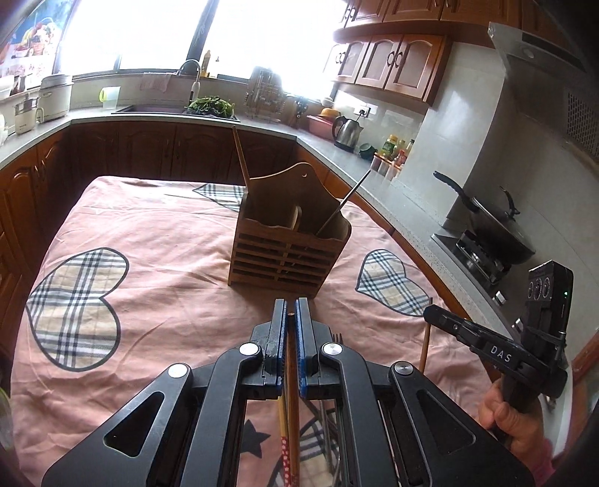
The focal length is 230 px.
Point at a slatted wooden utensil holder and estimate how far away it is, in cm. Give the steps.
Pixel: (288, 255)
Edges: (283, 290), (303, 163)
Span in the image = sqrt((303 - 283)^2 + (290 - 163)^2) = 129 px
Real span: about 18.9 cm
Distance from the camera = focal length * real span / span in the image = 230 * 18.9 / 129 = 33.7 cm
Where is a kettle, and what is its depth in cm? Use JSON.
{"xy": [346, 131], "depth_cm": 139.9}
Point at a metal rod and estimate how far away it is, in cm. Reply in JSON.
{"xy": [344, 200], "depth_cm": 33.5}
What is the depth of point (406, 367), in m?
0.065
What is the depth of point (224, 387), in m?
0.061
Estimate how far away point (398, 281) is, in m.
0.466
